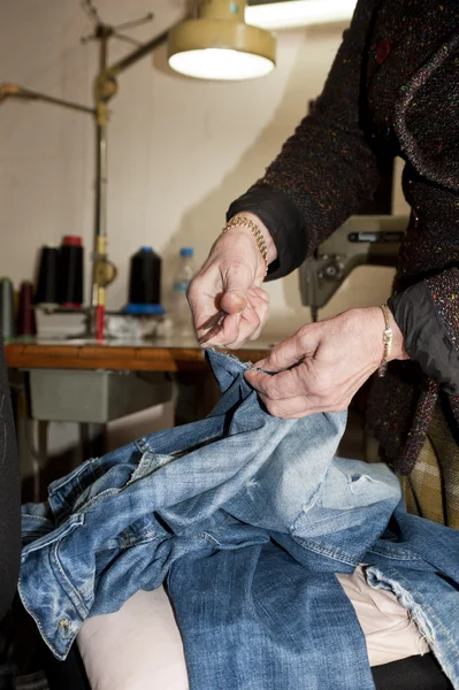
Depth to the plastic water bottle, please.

About 2.24 m

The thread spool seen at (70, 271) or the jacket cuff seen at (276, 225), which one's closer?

The jacket cuff

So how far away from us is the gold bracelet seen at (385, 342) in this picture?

About 1.04 m

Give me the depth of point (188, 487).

About 1.02 m

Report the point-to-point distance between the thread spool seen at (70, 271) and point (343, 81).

About 1.12 m

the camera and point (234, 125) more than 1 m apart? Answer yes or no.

Yes

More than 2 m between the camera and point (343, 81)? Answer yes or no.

No

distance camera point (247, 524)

About 1.06 m

